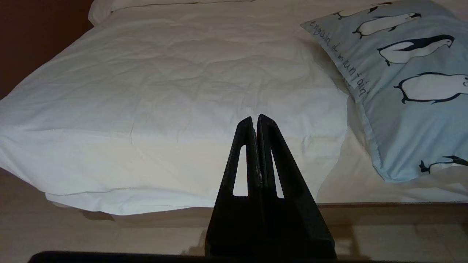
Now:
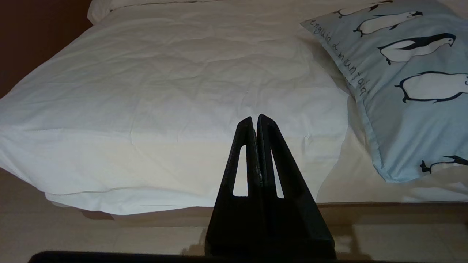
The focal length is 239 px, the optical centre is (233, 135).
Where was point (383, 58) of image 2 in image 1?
[382, 59]
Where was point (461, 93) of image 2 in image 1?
[460, 94]
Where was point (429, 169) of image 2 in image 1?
[428, 169]
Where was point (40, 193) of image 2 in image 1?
[40, 194]
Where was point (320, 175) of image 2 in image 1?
[320, 175]
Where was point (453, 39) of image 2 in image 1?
[451, 41]
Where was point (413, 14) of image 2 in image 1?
[412, 15]
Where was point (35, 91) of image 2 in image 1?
[36, 91]
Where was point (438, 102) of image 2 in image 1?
[437, 103]
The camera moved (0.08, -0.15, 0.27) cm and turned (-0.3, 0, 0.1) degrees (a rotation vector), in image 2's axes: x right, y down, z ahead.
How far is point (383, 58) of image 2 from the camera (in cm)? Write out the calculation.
Match in image 1: (382, 59)
Lens distortion: small
Without the rotation = (382, 59) rotated by (0.3, 0, -0.1) degrees = (382, 57)
Parallax in x = 382 - 383 = -1 px, too small to triangulate
Estimated depth ≈ 46.5 cm
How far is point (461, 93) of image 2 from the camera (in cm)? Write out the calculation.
Match in image 1: (460, 94)
Lens distortion: small
Without the rotation = (460, 94) rotated by (0.3, 0, -0.1) degrees = (460, 92)
Parallax in x = 460 - 461 = -1 px, too small to triangulate
Estimated depth ≈ 36.7 cm
